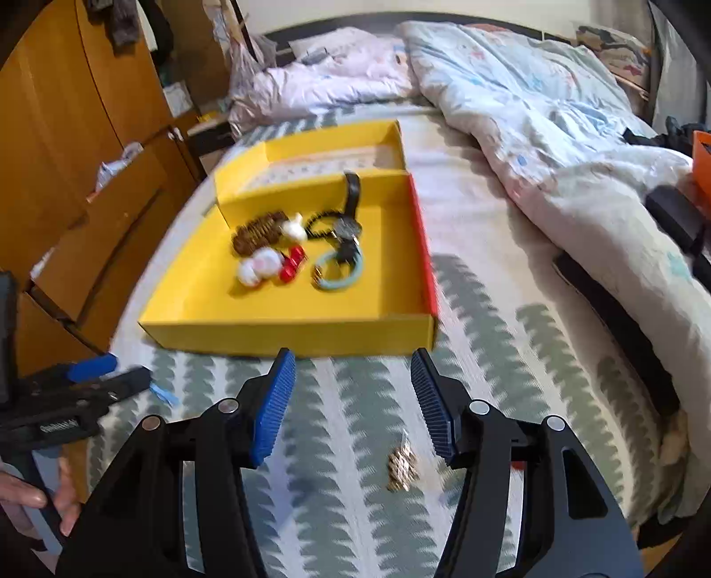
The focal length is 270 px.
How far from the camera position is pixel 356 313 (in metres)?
0.274

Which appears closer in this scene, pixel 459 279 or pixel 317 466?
pixel 317 466

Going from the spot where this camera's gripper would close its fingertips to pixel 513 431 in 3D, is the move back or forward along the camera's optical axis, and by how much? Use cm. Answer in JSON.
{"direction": "back", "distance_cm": 7.1}

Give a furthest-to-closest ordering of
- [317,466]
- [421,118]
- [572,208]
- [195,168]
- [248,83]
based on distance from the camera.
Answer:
[195,168]
[248,83]
[421,118]
[572,208]
[317,466]

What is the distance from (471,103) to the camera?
535mm

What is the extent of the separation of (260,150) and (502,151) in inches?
20.61

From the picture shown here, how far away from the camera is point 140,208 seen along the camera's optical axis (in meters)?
0.888

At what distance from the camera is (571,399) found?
0.180 metres

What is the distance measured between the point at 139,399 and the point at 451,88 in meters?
0.965

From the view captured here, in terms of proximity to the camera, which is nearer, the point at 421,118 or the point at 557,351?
the point at 557,351

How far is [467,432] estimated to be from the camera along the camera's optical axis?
0.063 metres

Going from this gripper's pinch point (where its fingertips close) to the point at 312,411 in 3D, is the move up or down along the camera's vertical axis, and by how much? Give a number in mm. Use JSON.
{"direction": "down", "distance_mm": 77}

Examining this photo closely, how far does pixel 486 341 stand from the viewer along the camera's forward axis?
23.8 centimetres

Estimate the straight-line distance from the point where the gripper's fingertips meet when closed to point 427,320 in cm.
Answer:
8.9

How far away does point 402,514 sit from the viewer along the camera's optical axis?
0.159m

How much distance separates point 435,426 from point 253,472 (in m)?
0.215

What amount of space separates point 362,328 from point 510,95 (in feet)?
3.145

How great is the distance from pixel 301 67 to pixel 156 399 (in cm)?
110.8

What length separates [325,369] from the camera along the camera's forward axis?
24.8cm

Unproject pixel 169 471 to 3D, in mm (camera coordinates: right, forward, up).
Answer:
(-45, 45, -46)

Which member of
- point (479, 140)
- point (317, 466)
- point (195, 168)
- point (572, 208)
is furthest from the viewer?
point (195, 168)

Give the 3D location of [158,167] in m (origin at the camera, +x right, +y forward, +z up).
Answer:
(-0.907, 0.975, 0.556)

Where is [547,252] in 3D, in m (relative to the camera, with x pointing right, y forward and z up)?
(0.265, 0.301, 0.045)

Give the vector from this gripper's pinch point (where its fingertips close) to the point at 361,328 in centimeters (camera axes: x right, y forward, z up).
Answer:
(0.7, 8.5, 0.3)

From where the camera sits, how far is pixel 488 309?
259 mm

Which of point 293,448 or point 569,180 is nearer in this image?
point 293,448

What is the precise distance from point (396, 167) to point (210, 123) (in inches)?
58.02
